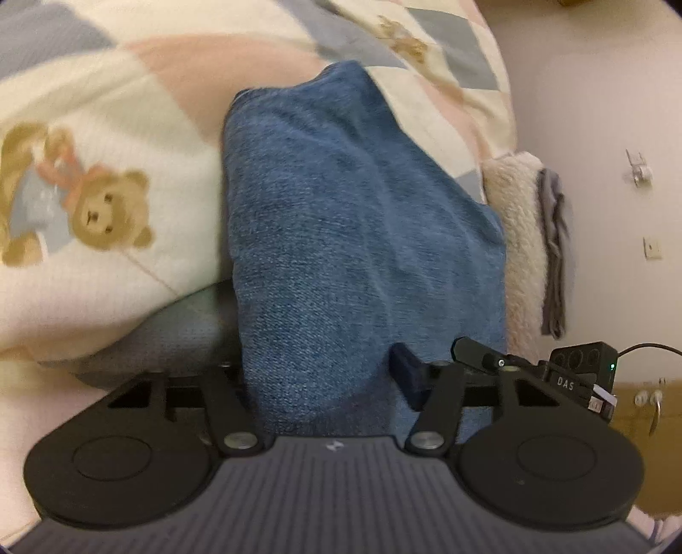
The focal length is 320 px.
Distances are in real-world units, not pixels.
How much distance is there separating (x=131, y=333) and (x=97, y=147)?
7.6 cm

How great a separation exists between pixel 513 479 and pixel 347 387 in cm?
7.5

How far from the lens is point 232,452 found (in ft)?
0.19

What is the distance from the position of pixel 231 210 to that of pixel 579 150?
1565 millimetres

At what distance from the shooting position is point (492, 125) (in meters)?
0.43

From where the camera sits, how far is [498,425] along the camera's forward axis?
6.0 centimetres

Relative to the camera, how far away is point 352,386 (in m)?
0.12

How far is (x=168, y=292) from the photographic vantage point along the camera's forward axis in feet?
0.38

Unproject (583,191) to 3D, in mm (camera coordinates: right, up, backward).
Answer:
(1084, 351, -1043)

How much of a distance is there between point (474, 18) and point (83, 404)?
2.104ft

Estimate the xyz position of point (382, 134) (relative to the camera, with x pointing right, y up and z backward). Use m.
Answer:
(0.026, 0.074, -0.161)

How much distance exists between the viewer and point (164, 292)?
114 millimetres

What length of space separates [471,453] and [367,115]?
0.15 m

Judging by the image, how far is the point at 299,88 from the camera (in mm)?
133

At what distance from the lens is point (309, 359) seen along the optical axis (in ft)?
0.34

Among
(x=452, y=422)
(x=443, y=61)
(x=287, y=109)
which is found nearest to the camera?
(x=452, y=422)

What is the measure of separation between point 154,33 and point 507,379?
208 millimetres

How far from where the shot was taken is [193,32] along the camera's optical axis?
12.0 cm

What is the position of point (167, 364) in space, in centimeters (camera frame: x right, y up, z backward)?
(-7.1, -3.9, -11.7)

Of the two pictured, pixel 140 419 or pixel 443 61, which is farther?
pixel 443 61

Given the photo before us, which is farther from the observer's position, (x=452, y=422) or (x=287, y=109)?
(x=287, y=109)

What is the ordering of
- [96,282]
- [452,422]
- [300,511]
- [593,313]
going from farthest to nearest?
[593,313] > [96,282] > [452,422] > [300,511]

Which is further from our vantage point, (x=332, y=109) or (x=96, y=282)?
(x=332, y=109)
